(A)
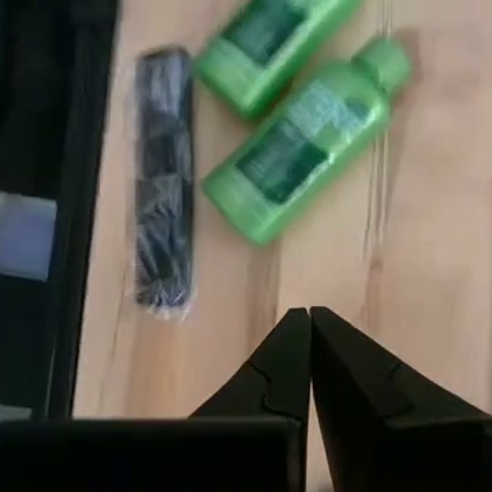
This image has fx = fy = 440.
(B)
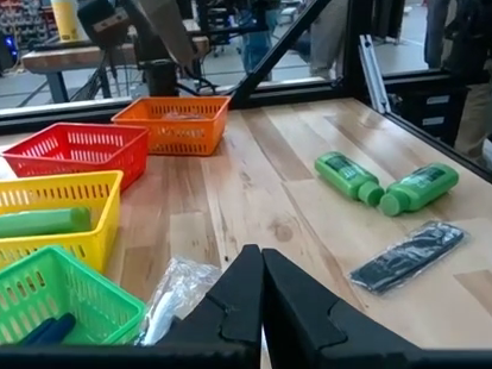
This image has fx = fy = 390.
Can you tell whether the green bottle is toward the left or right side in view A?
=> right
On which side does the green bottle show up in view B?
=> right
